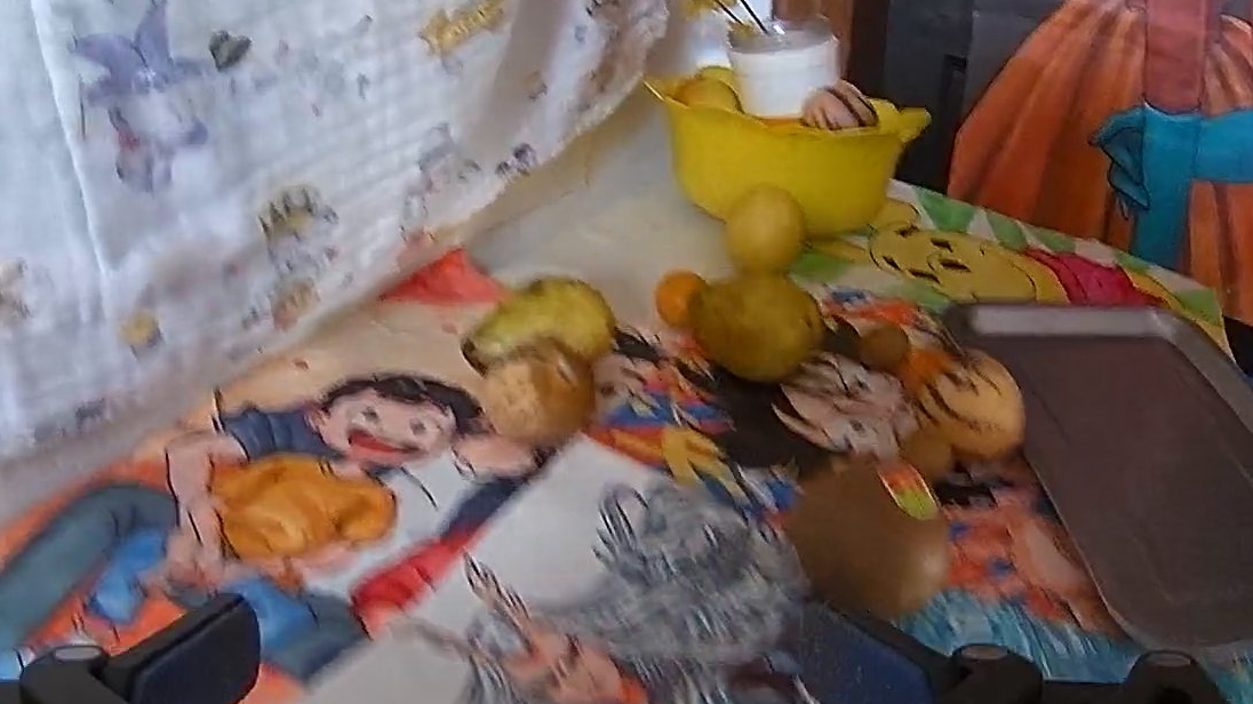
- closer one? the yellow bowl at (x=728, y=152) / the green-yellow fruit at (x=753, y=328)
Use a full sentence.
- In the comparison between the yellow bowl at (x=728, y=152) and the green-yellow fruit at (x=753, y=328), the closer to the camera is the green-yellow fruit.
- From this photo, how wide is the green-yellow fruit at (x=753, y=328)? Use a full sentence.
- Side to side, the width of the green-yellow fruit at (x=753, y=328) is about 2.3 in.
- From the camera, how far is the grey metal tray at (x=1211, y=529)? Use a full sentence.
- The distance between the lens and the grey metal tray at (x=1211, y=529) is 12.1 in.
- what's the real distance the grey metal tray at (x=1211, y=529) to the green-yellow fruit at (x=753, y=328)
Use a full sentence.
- Taking depth into account, the grey metal tray at (x=1211, y=529) and the green-yellow fruit at (x=753, y=328) are 10.2 in apart.
